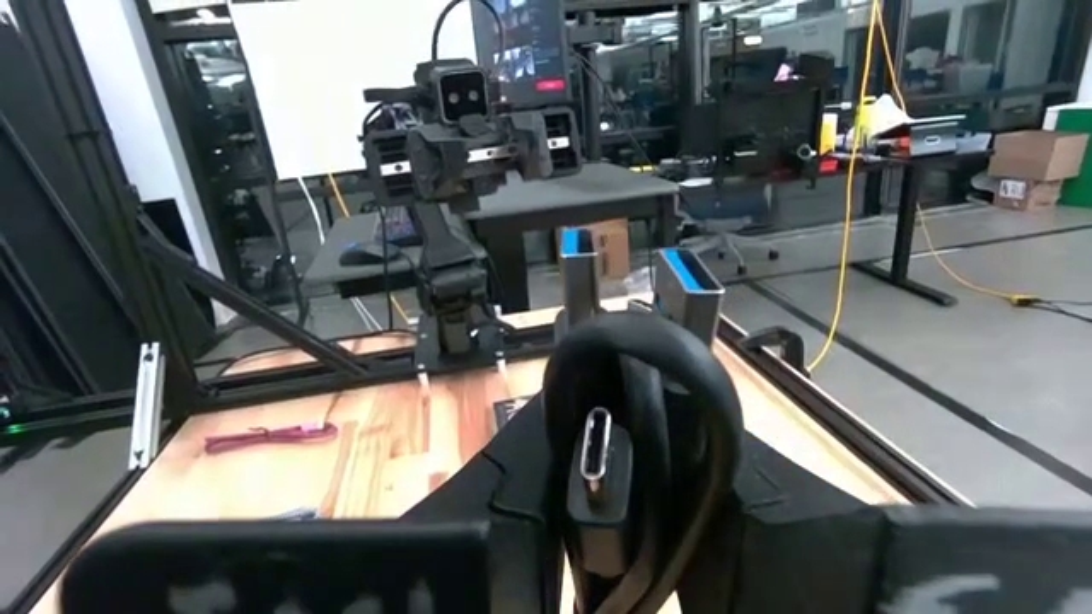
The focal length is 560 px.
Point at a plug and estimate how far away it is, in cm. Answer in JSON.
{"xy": [601, 471], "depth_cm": 7.5}
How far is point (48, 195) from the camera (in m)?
2.331
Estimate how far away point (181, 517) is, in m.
0.525
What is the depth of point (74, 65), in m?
0.573
